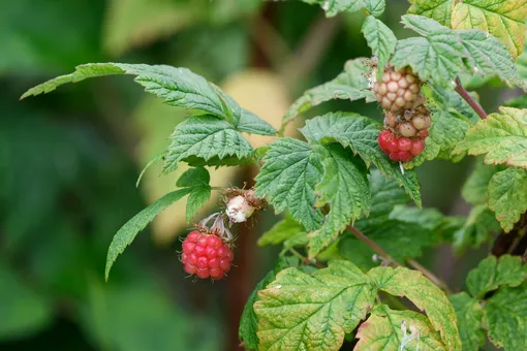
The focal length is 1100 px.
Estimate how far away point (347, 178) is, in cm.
33.7
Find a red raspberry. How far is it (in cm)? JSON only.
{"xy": [206, 255], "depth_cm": 35.2}
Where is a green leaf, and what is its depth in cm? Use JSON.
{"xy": [360, 145], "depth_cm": 34.2}
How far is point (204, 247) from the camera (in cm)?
35.3
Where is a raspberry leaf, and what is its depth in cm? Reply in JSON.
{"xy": [164, 88], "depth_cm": 35.0}
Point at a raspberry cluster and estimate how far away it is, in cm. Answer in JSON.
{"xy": [402, 114], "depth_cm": 32.9}
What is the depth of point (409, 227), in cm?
40.2
